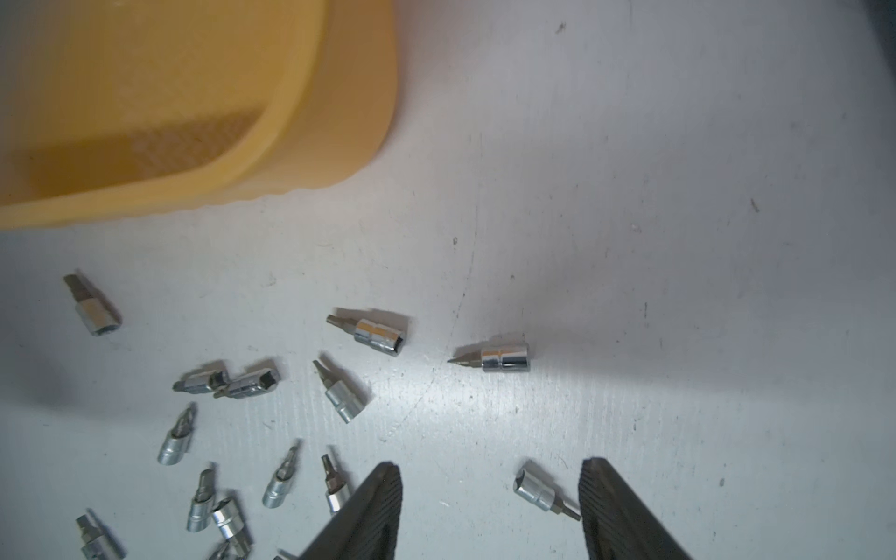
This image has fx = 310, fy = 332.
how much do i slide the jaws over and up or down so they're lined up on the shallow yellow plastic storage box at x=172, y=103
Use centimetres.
14 cm left; 9 cm up.
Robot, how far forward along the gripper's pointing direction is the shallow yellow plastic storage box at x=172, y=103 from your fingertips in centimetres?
10 cm.
